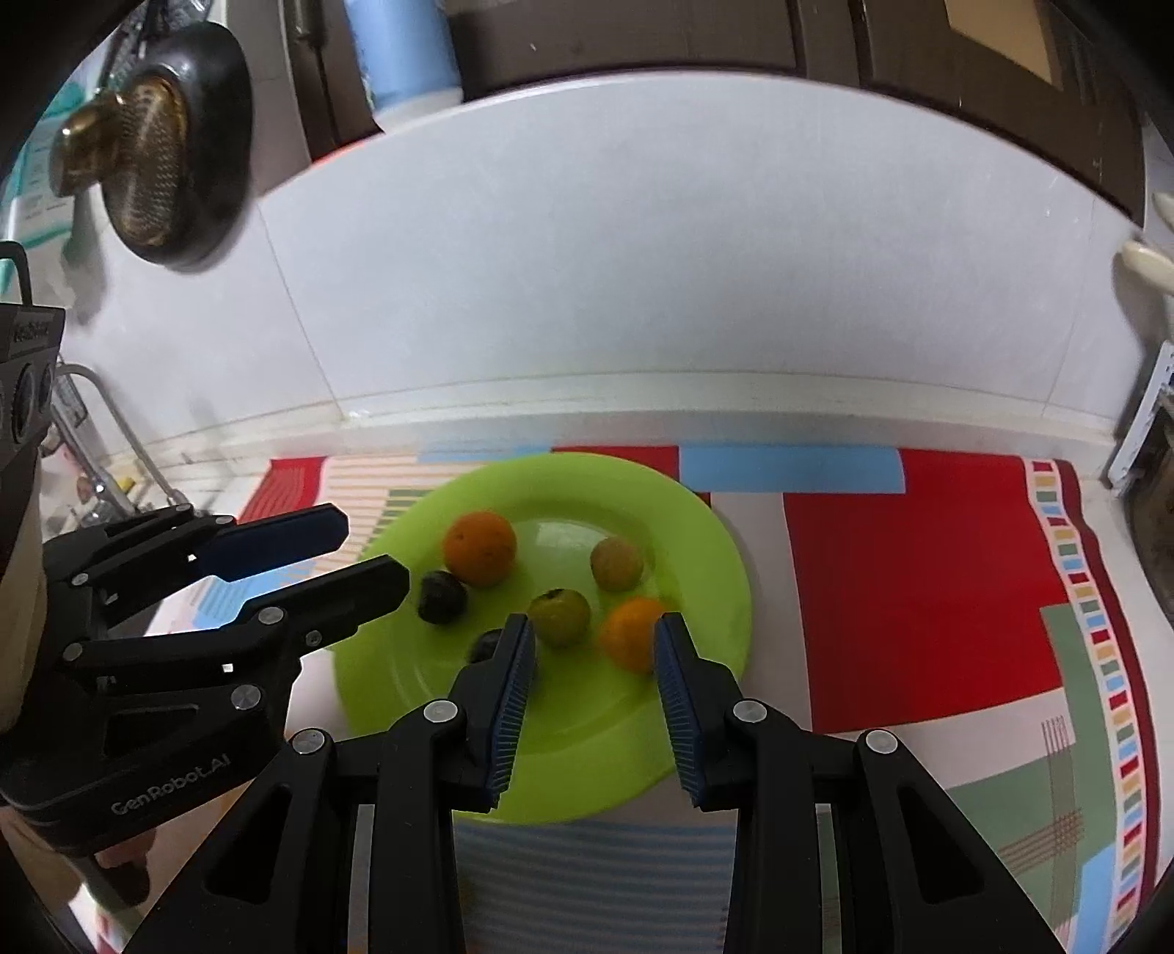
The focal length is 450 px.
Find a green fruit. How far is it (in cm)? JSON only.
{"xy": [560, 615], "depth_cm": 20.1}
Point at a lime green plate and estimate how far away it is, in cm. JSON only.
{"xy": [704, 529], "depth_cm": 23.6}
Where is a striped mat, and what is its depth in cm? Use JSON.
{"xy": [916, 587], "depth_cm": 20.5}
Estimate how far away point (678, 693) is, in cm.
8.4
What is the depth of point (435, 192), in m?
0.205
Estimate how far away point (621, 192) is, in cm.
19.9
